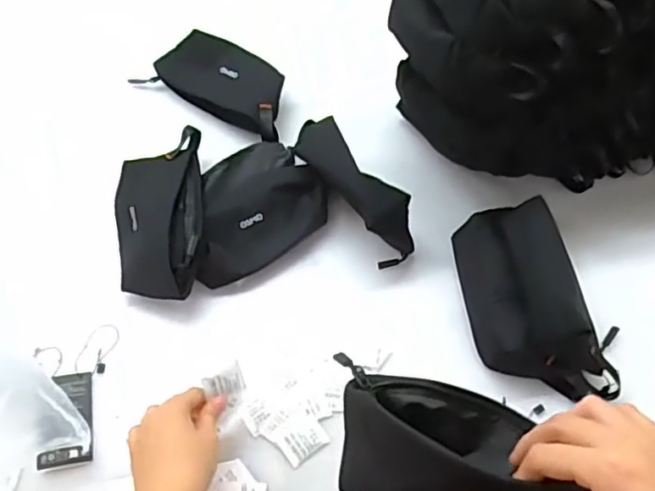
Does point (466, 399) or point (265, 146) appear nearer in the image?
point (466, 399)

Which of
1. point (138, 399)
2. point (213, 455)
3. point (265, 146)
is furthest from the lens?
point (265, 146)

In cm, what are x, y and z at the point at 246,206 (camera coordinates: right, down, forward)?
(-9.1, -4.3, 68.6)

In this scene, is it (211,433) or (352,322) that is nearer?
(211,433)

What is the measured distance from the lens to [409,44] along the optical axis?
60.2cm

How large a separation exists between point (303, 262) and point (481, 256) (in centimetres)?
19.7

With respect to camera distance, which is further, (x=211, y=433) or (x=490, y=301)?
(x=490, y=301)

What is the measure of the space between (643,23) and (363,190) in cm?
29.9

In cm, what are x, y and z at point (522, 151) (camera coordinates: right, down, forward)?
(20.7, -10.0, 63.0)

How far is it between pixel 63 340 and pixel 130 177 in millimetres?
194

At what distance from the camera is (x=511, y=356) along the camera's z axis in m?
0.57

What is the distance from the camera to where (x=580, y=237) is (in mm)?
659

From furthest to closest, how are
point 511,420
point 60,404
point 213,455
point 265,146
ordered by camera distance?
point 265,146 > point 60,404 > point 213,455 > point 511,420

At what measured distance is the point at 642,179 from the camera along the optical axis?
690mm

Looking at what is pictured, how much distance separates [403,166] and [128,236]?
1.086ft

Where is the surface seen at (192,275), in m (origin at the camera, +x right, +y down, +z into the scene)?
(-0.141, 0.032, 0.643)

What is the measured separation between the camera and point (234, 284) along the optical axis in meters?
0.68

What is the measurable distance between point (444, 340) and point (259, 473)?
22.5 centimetres

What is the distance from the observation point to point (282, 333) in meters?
0.65

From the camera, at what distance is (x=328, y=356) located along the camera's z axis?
2.035ft

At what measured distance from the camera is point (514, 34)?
52.1 centimetres

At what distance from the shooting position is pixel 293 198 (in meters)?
0.69

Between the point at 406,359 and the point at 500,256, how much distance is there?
143 millimetres
